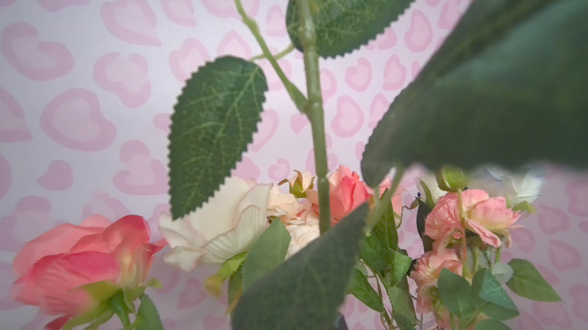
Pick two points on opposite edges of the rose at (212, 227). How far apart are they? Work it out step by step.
Physical span ≈ 8.3 cm
Endpoints: (168, 252), (269, 196)
Apparent span = √((269 − 168)² + (252 − 196)²) = 115 px
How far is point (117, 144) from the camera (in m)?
0.336
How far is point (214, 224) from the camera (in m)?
0.163
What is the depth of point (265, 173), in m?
0.429
